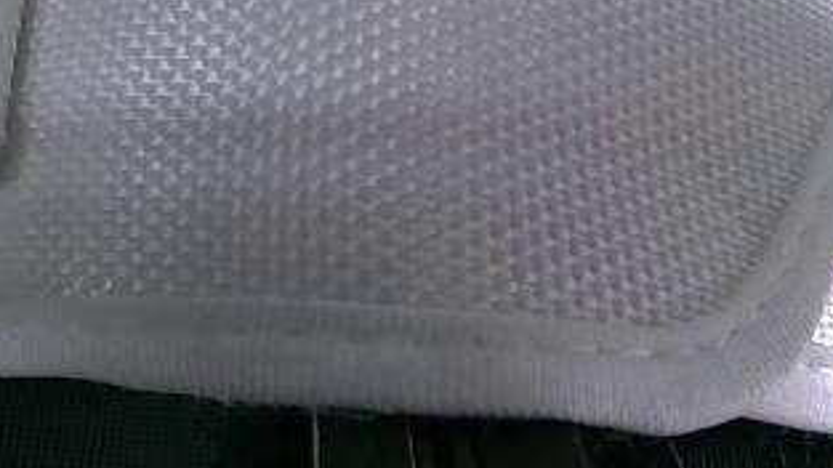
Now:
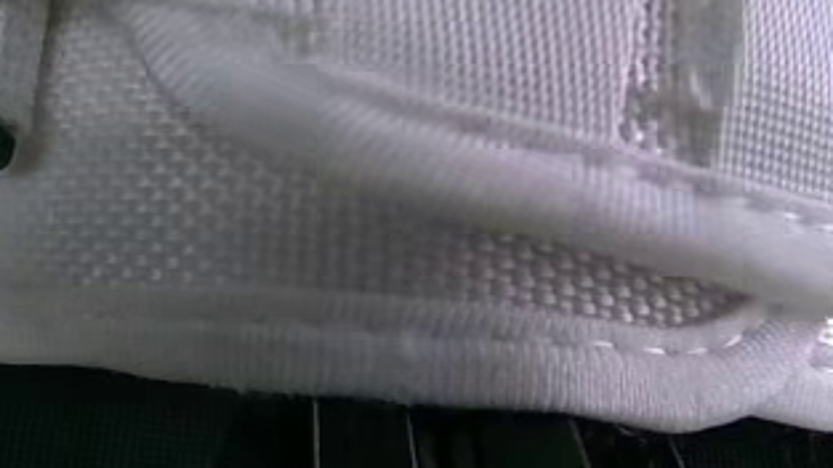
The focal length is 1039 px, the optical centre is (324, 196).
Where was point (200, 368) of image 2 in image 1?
[196, 376]
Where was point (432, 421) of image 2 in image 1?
[427, 426]
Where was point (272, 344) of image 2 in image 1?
[268, 351]
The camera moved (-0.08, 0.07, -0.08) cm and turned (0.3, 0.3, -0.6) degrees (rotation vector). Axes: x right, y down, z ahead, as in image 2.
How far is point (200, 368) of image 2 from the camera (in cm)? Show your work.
Match in image 1: (196, 376)
Lens distortion: small
With the camera's turn undone = (196, 376) rotated by (-0.3, -0.3, 0.6) degrees = (188, 380)
Shift in x = 188 - 200 = -12 px
Pixels from centre = 188 - 324 = -136 px
Depth = (focal length * move right - pixels from centre * move ahead) / shift = (1039 * (-0.08) - (-136) * (-0.08)) / (-12) = (-83.12 - 10.88) / (-12) = -94 / (-12) = 7.8 cm
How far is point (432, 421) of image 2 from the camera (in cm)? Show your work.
Match in image 1: (427, 426)
Lens distortion: small
With the camera's turn undone = (427, 426) rotated by (-0.3, -0.3, 0.6) degrees = (419, 433)
Shift in x = 419 - 432 = -13 px
Pixels from centre = 419 - 324 = 95 px
Depth = (focal length * move right - pixels from centre * move ahead) / shift = (1039 * (-0.08) - 95 * (-0.08)) / (-13) = (-83.12 - (-7.6)) / (-13) = -75.52 / (-13) = 5.8 cm
